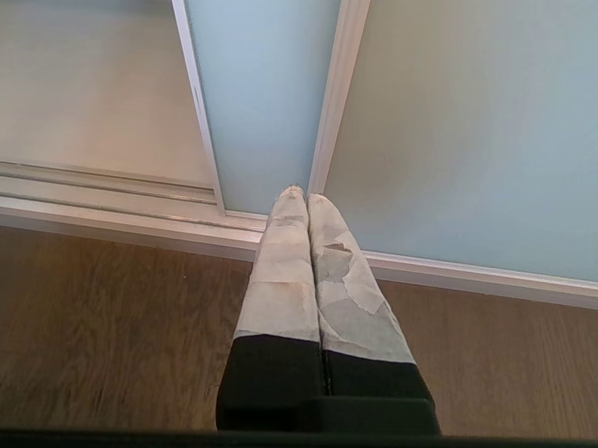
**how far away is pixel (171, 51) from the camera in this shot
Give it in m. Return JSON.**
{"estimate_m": 0.870}

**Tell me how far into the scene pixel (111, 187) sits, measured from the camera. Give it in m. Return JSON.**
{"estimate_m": 0.719}

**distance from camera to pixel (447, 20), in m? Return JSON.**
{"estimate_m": 0.300}

